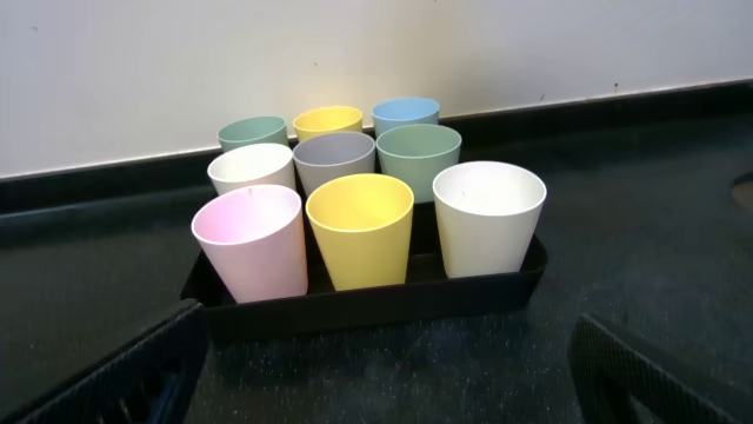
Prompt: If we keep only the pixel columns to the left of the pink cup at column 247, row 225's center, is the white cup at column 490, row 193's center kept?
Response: No

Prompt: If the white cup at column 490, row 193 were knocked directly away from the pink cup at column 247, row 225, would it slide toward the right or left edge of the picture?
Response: Right

